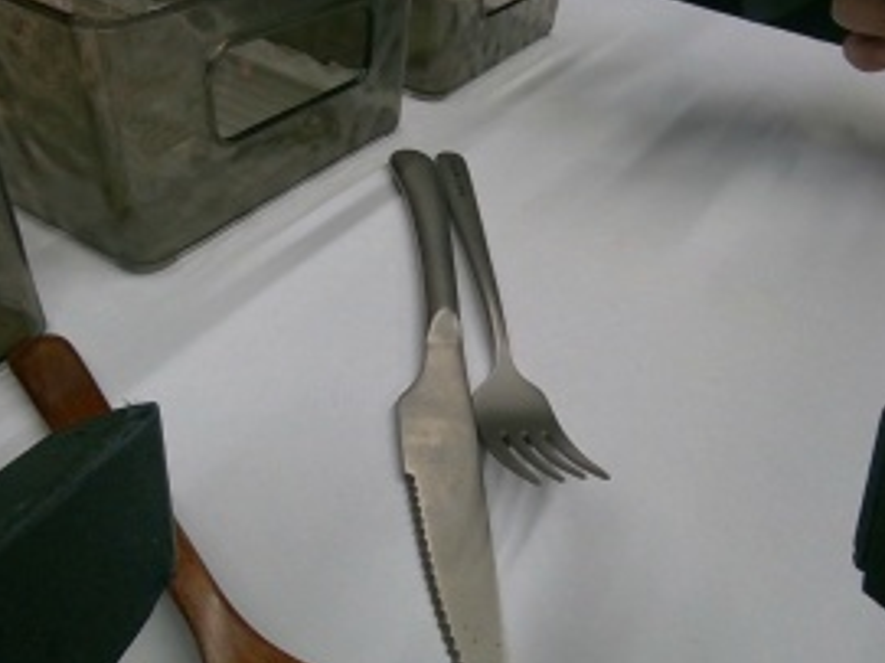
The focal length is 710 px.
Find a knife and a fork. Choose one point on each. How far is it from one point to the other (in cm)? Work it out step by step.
Knife: pixel (439, 439), depth ≈ 19.0 cm
Fork: pixel (524, 439), depth ≈ 19.4 cm
Gap in the image plane ≈ 2.3 cm
Depth gap = 19.4 − 19.0 = 0.4 cm
Straight-line distance = √(gap in the image plane² + depth gap²) = √(2.3² + 0.4²) = 2.3 cm
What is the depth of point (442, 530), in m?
0.170
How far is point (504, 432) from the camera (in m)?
0.193
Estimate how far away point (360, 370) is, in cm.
20.8
